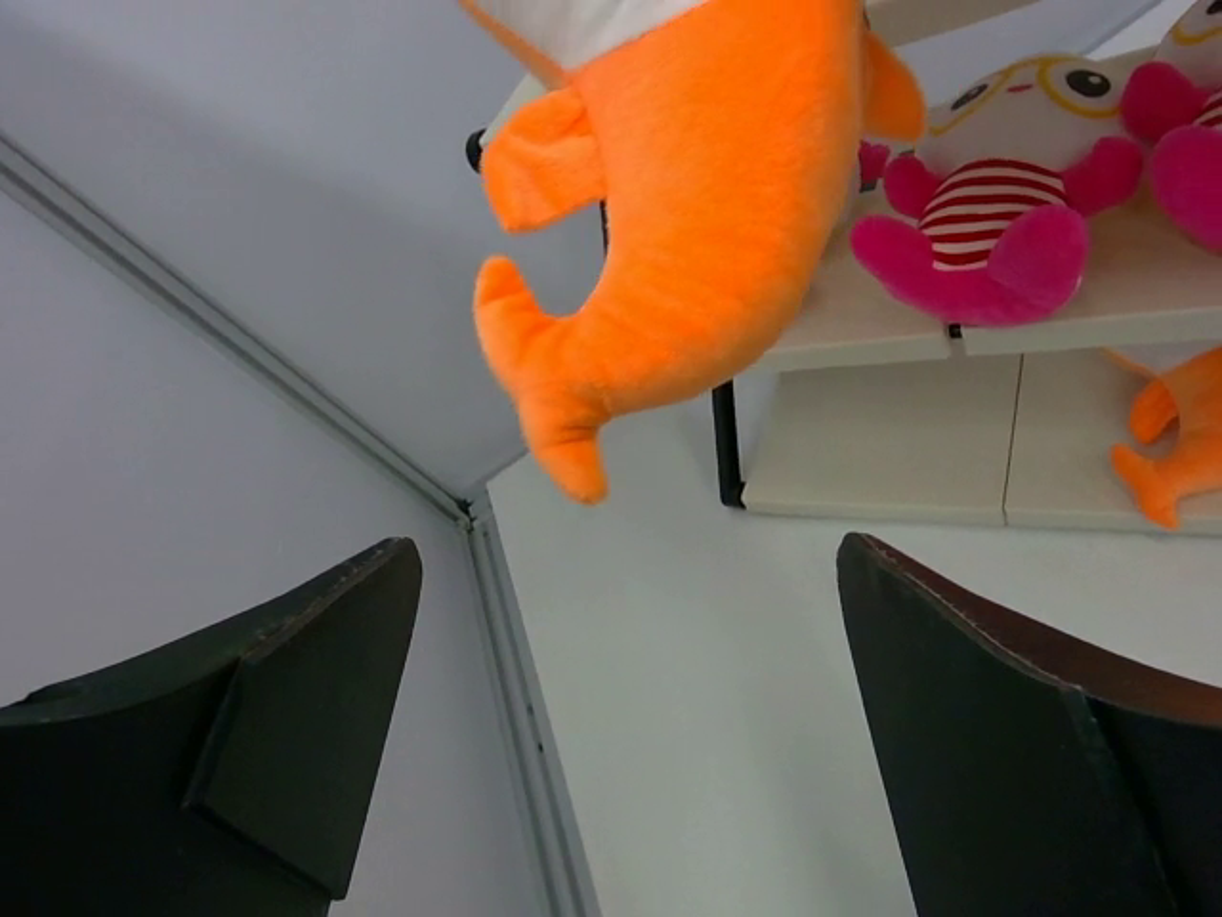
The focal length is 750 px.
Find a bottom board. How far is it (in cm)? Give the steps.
Location: (969, 440)
Endpoints: (765, 426), (1123, 441)
Span in the image = sqrt((1123 - 765)^2 + (441 - 426)^2) = 358 px
Physical span: about 30.5 cm
Distance = focal length * physical span / span in the image = 750 * 30.5 / 358 = 63.9 cm
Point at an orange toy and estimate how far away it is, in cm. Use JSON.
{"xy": [715, 119], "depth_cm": 17.5}
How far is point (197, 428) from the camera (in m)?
0.644
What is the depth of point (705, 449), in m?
0.816
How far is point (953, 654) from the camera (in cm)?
9.5
